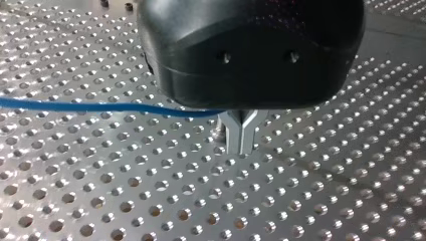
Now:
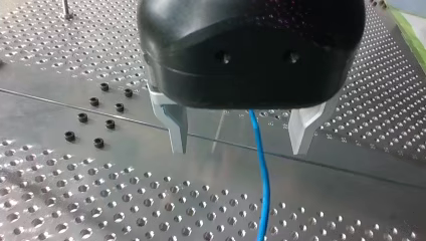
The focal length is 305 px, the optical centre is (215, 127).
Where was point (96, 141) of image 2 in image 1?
[127, 5]
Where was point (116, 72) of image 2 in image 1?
out of view
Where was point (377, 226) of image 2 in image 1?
[372, 58]
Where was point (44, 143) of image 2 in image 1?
[85, 7]
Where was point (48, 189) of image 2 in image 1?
[95, 34]
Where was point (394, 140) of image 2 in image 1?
[393, 6]
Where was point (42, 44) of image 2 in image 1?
out of view
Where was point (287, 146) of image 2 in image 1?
hidden
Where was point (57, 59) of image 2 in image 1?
out of view
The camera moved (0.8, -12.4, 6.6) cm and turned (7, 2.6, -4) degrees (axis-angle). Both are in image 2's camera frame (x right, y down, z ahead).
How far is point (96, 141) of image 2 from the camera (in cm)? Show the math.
In image 1: (127, 5)
Lens distortion: small
Without the rotation = (127, 5) rotated by (-7, -2.6, 4) degrees = (123, 39)
Disparity in y = 39 − 141 = -102 px
Pixels from centre = 39 − 127 = -88 px
Depth = (focal length × move down − pixels from centre × move ahead) ÷ disparity = (305 × (-12.4) − (-88) × 6.6) ÷ (-102) = (-3782 − (-580.8)) ÷ (-102) = -3201.2 ÷ (-102) = 31.4 cm
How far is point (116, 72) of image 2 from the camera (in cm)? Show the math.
In image 1: out of view, so can't triangulate
Depth by eye ≈ 41.4 cm
